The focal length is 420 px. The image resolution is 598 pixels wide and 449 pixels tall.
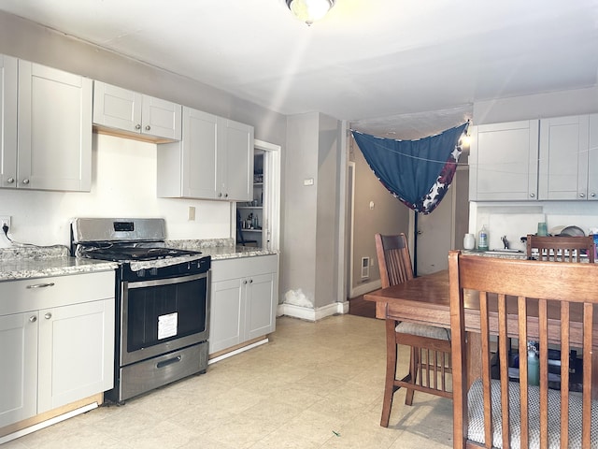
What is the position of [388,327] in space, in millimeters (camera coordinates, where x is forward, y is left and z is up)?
(2277, -489, -566)

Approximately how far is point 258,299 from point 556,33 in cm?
288

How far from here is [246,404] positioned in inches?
101

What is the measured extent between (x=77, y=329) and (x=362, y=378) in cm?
190

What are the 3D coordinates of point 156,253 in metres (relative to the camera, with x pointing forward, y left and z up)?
(2.82, 0.97, -0.20)

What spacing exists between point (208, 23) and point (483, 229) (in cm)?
317

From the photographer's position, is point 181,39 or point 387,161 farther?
point 387,161

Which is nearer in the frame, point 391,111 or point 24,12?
point 24,12

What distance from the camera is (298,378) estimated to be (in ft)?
9.83

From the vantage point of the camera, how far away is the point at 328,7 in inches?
88.8

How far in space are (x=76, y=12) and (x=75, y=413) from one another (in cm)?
236

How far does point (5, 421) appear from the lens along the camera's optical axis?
2021 mm

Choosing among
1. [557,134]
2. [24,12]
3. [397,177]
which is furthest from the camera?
[397,177]

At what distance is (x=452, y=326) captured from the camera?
1.24 meters

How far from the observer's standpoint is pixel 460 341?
1244 millimetres

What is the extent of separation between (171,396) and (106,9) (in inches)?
94.5

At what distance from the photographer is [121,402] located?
2521 millimetres

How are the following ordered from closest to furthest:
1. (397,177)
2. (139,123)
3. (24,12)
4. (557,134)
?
(24,12) < (139,123) < (557,134) < (397,177)

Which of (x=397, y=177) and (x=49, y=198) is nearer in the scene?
(x=49, y=198)

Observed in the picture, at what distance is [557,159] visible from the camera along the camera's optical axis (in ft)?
12.0

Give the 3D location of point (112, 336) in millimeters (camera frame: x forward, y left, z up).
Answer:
(2467, 1107, -663)

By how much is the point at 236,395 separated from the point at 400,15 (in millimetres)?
2565

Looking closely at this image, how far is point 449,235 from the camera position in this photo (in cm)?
760
